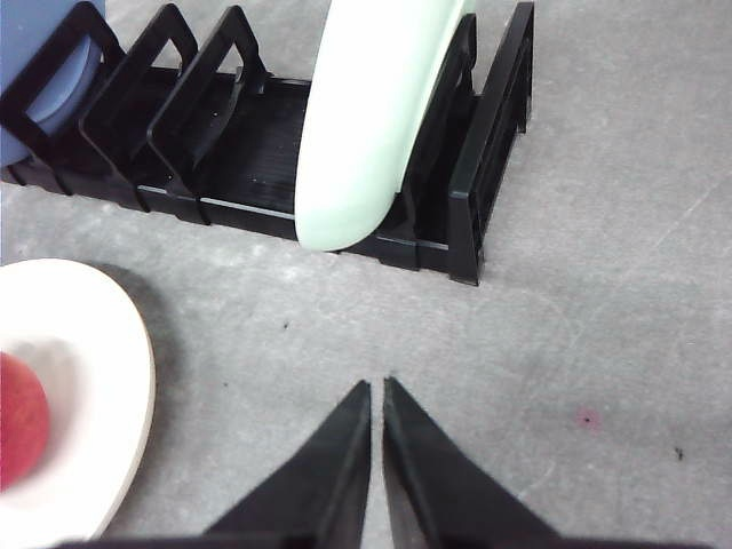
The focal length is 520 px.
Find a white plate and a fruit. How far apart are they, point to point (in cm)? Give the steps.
White plate: pixel (70, 323), depth ≈ 32.0 cm
Fruit: pixel (24, 405), depth ≈ 25.7 cm
Offset in the image plane ≈ 3.7 cm
Depth offset = 32.0 - 25.7 = 6.3 cm
Distance = √(offset in the image plane² + depth offset²) = √(3.7² + 6.3²) = 7.3 cm
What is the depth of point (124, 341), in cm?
29.4
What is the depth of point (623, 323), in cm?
24.7
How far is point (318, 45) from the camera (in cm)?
39.0
